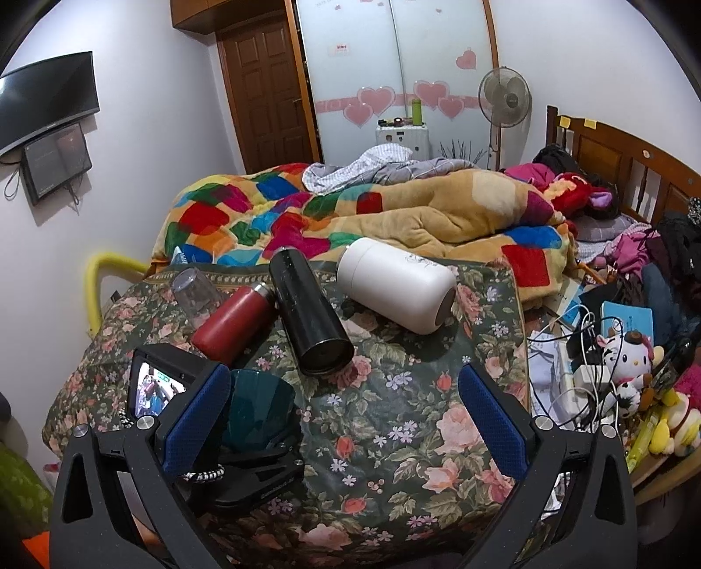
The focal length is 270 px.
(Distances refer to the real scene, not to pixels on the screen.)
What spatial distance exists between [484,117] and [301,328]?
2.244 meters

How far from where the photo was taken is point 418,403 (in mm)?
251

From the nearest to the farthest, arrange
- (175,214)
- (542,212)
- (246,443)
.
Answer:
(246,443) → (542,212) → (175,214)

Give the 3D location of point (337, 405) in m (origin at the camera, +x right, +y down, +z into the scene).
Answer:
(-0.004, 0.120, 0.265)

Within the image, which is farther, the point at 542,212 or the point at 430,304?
the point at 542,212

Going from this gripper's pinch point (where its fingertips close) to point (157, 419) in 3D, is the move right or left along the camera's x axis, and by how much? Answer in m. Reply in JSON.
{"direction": "left", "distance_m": 0.064}

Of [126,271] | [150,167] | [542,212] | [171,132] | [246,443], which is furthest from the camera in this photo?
[171,132]

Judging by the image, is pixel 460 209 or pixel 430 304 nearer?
pixel 430 304

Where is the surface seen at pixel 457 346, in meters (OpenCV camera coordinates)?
(0.135, 0.066, 0.291)

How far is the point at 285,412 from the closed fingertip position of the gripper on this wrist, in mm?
139

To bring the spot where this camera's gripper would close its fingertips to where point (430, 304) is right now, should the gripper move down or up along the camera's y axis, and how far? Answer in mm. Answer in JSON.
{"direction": "up", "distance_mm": 22}

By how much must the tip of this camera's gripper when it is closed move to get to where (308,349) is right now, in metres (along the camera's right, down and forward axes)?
(-0.033, 0.021, 0.127)

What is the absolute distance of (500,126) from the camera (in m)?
1.276

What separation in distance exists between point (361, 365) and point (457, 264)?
26.6 cm

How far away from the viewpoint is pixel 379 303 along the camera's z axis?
0.306m

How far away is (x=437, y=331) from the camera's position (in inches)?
12.28

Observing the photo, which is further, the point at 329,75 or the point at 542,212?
the point at 329,75

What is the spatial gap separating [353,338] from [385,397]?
8.8cm

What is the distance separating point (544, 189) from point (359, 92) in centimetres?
152.9

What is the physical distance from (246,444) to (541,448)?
0.714 ft

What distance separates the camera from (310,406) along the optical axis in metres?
0.267

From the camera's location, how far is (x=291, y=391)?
9.65 inches

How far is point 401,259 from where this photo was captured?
0.295m

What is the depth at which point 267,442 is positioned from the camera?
202 mm

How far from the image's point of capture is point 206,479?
105 mm

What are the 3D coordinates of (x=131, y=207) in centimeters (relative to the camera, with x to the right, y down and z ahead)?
(-126.2, -49.4, 121.3)

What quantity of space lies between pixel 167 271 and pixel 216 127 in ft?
7.386
